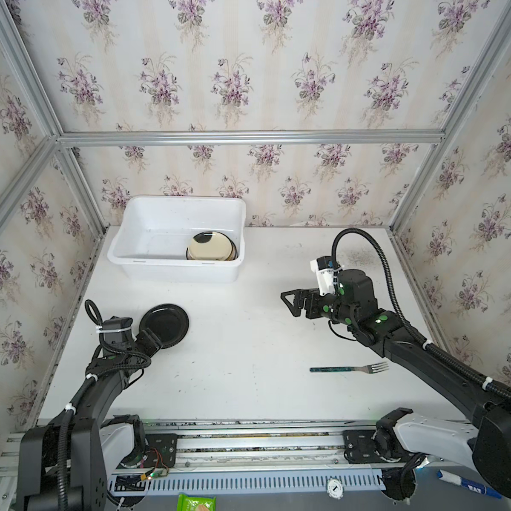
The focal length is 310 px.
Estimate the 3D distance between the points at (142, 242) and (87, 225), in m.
0.220
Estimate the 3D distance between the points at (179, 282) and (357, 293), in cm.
63.1
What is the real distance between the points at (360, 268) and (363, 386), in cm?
41.9
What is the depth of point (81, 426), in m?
0.424
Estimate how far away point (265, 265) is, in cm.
111.3
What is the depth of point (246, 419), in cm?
79.7
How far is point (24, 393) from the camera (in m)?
0.822
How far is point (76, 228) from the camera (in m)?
1.104
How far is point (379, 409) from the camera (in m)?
0.810
